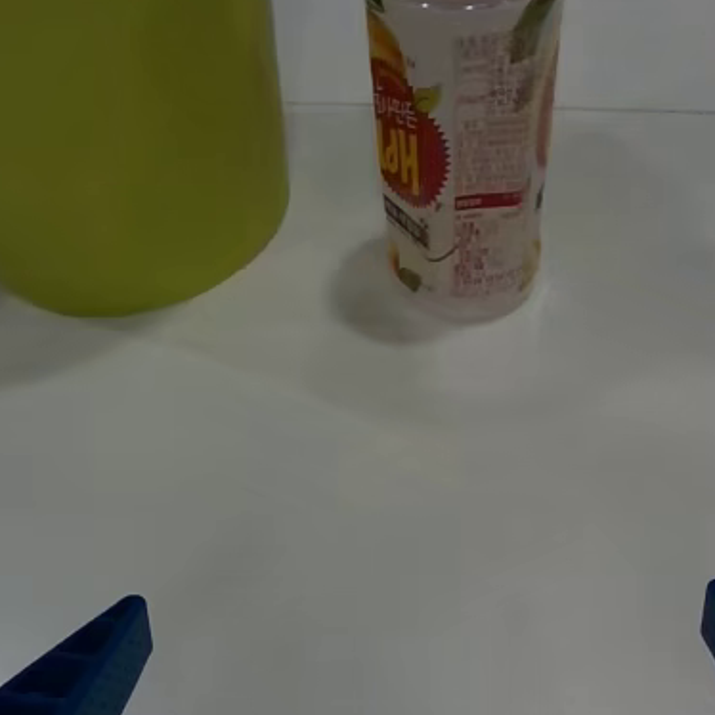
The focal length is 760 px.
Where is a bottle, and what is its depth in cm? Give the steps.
Position in the image: (463, 67)
Edge pixels: (369, 51), (559, 51)
Size in the image = 559 - 369 = 190 px
True size: about 6.3 cm
Depth = focal length * true size / size in the image = 760 * 6.3 / 190 = 25.2 cm
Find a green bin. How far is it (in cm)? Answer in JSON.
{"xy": [125, 46], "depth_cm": 25.0}
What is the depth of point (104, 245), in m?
0.306
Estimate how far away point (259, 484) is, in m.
0.283
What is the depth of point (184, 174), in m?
0.299
